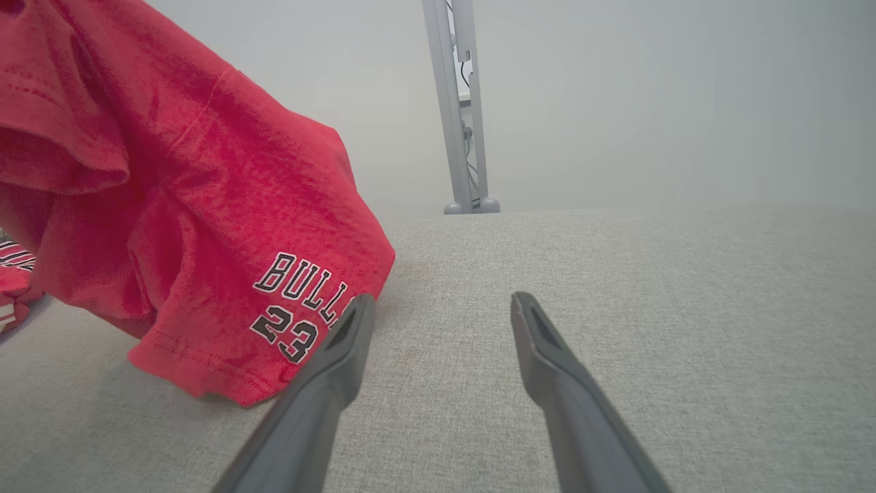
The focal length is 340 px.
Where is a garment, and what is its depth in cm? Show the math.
Location: (189, 216)
Edges: (83, 307), (240, 73)
Size in the image = √((240 - 83)² + (307 - 73)²) = 282 px
True size ≈ 14.7 cm
Depth = focal length · true size / size in the image = 340 · 14.7 / 282 = 17.7 cm
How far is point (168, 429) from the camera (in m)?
0.200
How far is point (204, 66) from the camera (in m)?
0.161
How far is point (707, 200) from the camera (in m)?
0.624
